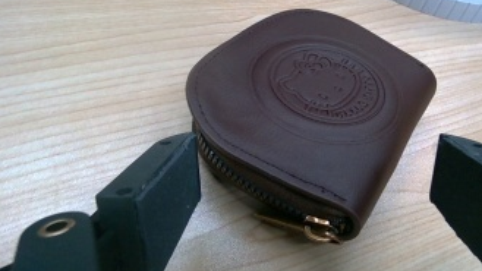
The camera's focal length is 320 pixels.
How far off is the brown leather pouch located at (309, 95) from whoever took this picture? That's 126 millimetres.
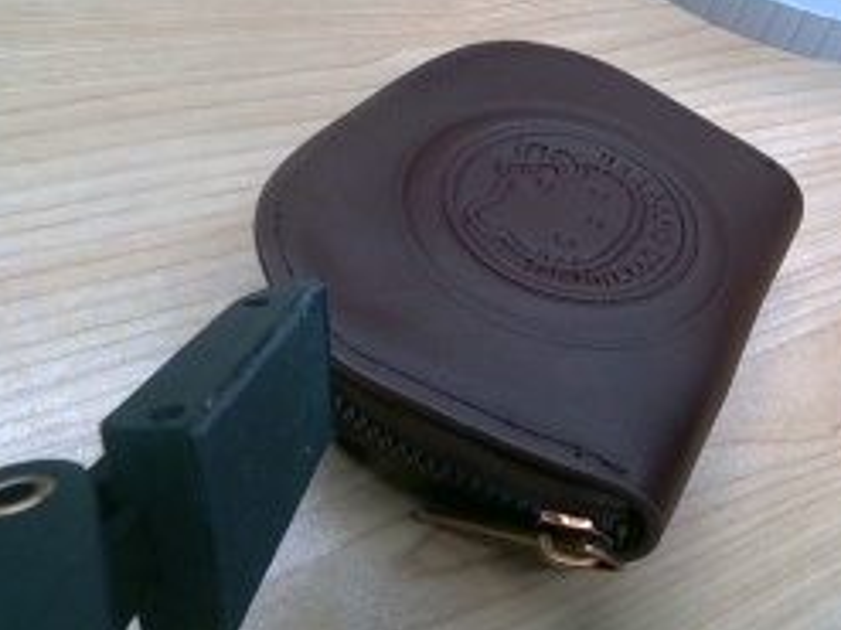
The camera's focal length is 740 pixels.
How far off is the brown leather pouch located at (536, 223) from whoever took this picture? That's 134 millimetres.
